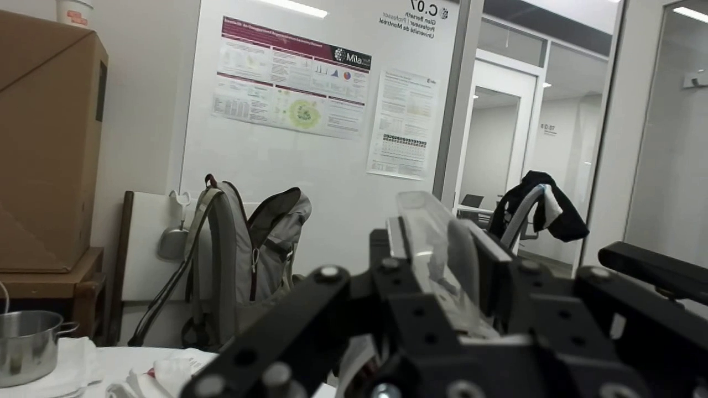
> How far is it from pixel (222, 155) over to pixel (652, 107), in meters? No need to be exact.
I'd say 2.4 metres.
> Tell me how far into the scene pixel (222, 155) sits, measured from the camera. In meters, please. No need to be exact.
2.2 metres, roughly.
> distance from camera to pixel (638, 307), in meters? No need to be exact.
Around 0.1 metres.
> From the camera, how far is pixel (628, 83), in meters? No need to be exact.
About 2.3 metres.
